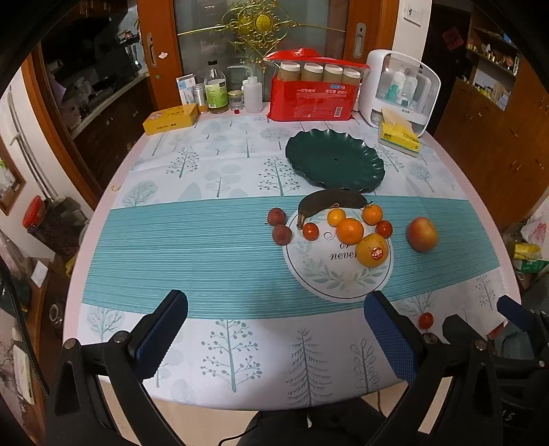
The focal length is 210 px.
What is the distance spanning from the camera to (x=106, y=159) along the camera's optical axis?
1086mm

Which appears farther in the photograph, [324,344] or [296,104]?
[296,104]

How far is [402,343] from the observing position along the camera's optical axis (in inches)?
2.62

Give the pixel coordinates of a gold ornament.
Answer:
[260,24]

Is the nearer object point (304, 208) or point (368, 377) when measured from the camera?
point (368, 377)

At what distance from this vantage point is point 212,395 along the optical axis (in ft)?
0.698

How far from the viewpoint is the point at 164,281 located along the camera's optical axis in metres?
0.304

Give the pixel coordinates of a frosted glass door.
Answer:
(192, 47)

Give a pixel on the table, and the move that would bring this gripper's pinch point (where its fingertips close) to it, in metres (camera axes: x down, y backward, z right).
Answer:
(102, 219), offset (-0.066, -0.241, -0.394)

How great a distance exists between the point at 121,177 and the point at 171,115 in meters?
0.265

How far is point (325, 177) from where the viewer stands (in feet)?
1.415

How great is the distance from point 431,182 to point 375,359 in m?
0.492

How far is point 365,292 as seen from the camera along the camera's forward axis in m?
0.299

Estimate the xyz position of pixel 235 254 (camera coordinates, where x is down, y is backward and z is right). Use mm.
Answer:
(34, -335, -60)

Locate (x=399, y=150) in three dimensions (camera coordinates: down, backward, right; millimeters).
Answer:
(-254, -527, 388)

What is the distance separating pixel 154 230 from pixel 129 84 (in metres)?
1.894

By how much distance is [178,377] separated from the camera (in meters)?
0.222

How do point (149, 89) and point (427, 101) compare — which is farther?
point (149, 89)

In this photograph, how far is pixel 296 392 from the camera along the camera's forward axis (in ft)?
0.721

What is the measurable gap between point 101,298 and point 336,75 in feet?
2.548
